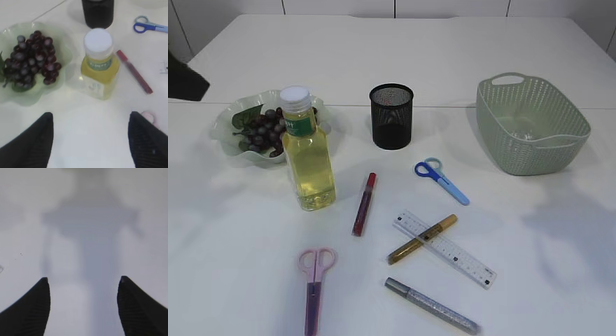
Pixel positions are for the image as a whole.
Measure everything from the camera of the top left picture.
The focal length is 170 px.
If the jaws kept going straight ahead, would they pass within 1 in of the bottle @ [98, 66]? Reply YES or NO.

YES

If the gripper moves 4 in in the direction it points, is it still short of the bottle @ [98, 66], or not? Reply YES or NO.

YES

